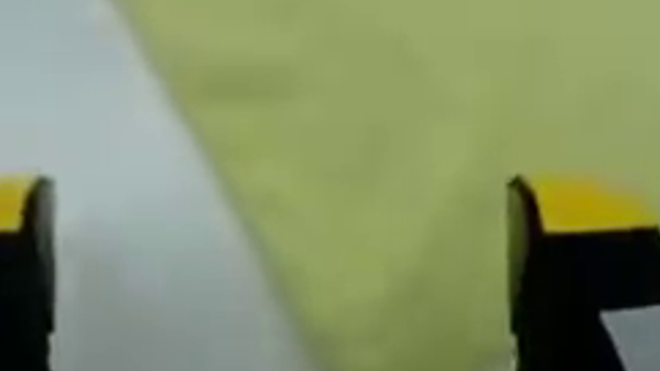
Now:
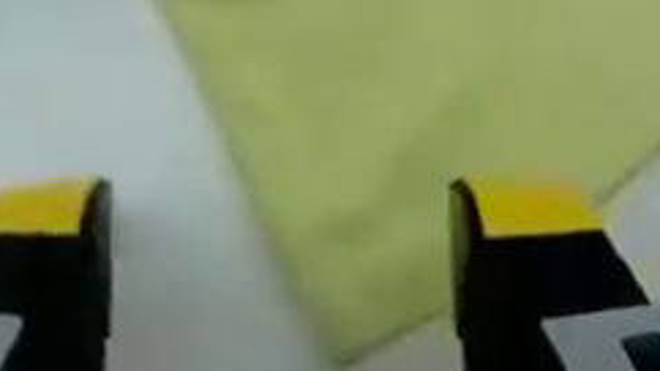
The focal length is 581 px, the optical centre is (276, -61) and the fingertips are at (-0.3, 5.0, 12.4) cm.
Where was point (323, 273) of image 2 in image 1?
[356, 354]
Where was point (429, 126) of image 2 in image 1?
[450, 199]
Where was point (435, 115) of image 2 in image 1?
[455, 188]
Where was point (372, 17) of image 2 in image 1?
[386, 94]
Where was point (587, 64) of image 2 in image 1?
[602, 116]
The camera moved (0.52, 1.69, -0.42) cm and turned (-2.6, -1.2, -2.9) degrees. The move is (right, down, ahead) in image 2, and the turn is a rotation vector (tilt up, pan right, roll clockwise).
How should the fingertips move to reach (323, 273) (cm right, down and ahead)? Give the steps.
Match in image 1: (356, 354)
Lens distortion: too large to triangulate
Depth ≈ 12.1 cm
Right of the camera ≈ 1.1 cm
Down from the camera ≈ 7.9 cm
Offset = (right, down, depth) - fingertips = (1.1, 7.9, 12.1) - (-0.3, 5.0, 12.4) = (1.4, 2.9, -0.3) cm
Is that point where the fingertips would close? no
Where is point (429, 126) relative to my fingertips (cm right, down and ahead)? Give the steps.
Match in image 1: (450, 199)
Lens distortion: too large to triangulate
Depth ≈ 15.0 cm
Right of the camera ≈ 4.2 cm
Down from the camera ≈ 5.2 cm
Offset = (right, down, depth) - fingertips = (4.2, 5.2, 15.0) - (-0.3, 5.0, 12.4) = (4.5, 0.2, 2.6) cm
Is that point where the fingertips would close? no
